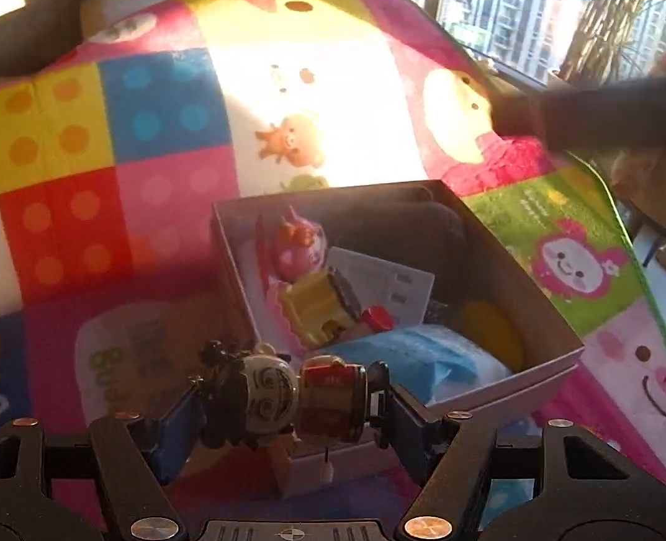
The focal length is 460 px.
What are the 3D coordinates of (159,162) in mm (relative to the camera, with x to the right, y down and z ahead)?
(-135, -86, 341)

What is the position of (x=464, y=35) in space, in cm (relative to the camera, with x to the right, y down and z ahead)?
(86.1, -149.0, 259.7)

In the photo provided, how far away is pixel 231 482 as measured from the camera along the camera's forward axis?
0.780 ft

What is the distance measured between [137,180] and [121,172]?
1.4 centimetres

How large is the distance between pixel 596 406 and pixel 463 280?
14.8 cm

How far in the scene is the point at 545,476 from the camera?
0.238 ft

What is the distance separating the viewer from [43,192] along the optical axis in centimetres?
29.7

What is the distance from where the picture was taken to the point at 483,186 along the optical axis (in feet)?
1.586

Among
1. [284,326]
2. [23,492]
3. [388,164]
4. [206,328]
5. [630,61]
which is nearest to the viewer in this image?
[23,492]

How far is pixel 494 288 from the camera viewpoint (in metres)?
0.334

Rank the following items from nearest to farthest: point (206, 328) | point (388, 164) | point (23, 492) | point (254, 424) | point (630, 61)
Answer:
point (23, 492) < point (254, 424) < point (206, 328) < point (388, 164) < point (630, 61)

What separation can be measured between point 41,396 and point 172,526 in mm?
259

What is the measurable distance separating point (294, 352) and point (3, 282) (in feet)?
0.776

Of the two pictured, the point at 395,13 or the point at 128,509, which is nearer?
the point at 128,509

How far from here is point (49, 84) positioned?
29.3 cm

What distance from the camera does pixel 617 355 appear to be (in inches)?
13.72

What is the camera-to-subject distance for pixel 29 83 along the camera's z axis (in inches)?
11.38

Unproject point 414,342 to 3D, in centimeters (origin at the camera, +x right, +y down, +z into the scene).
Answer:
(4.7, 4.1, 25.9)

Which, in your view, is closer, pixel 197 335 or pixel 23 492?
pixel 23 492

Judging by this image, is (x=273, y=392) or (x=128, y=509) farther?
(x=273, y=392)

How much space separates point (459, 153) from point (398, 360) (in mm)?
324

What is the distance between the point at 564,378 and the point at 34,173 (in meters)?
0.404

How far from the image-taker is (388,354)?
251 millimetres
